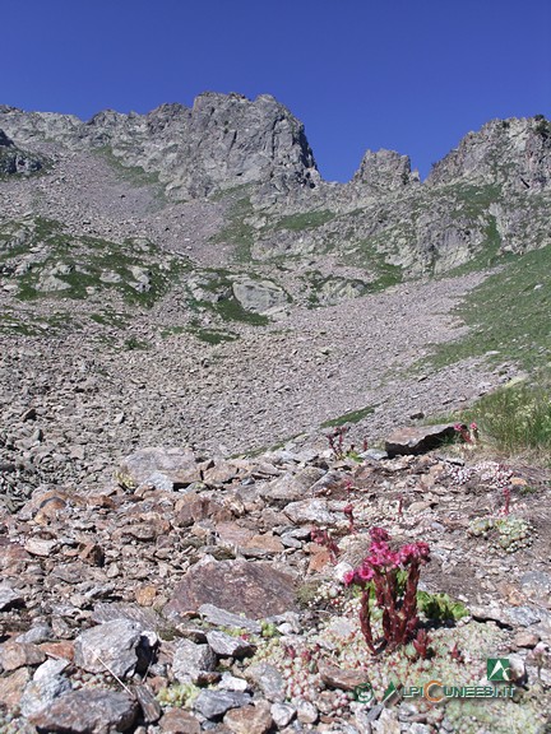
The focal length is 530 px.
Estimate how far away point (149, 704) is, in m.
4.336
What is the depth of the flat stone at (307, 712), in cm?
437.1
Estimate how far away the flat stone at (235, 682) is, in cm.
466.0
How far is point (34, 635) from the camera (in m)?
5.174
